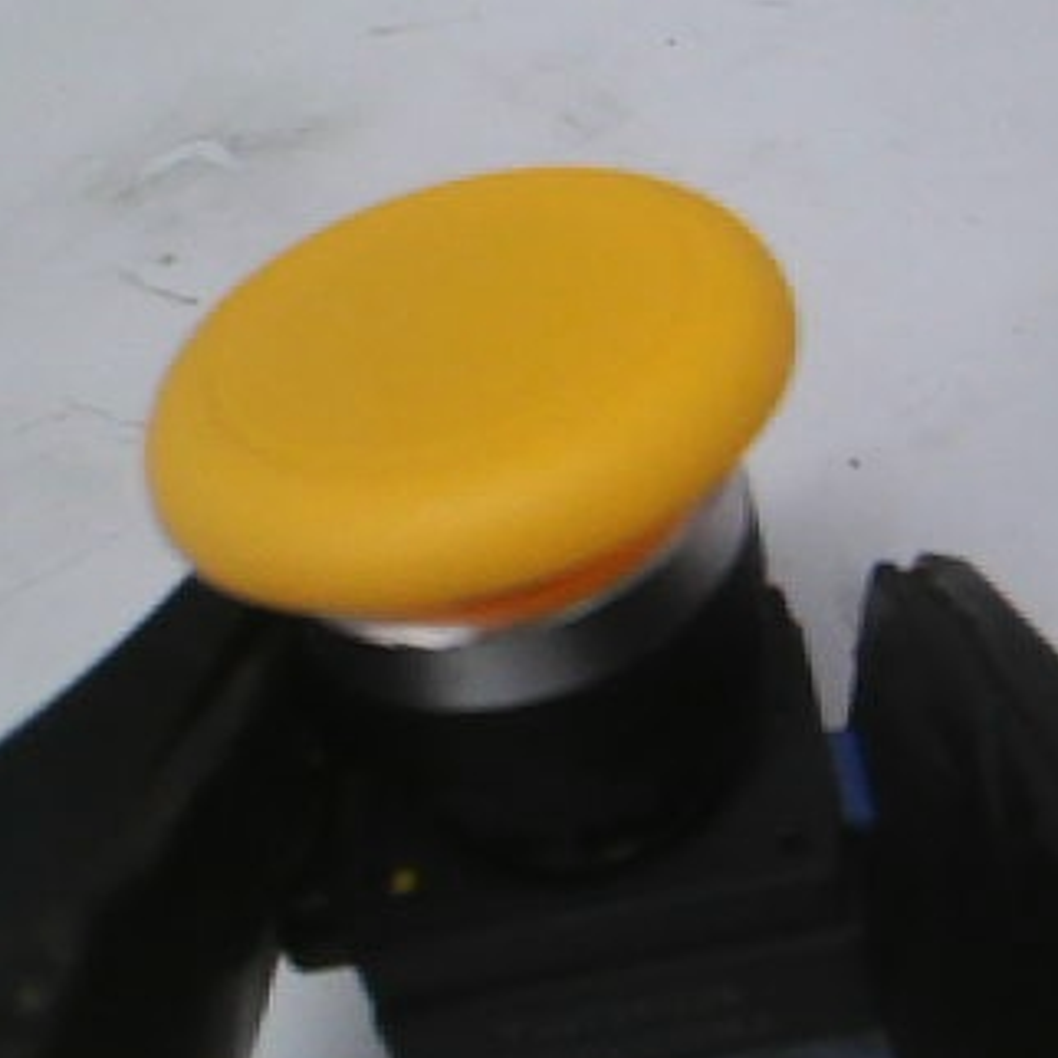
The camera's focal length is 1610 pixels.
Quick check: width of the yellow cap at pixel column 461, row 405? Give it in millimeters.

40

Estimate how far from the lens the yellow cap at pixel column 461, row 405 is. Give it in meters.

0.097

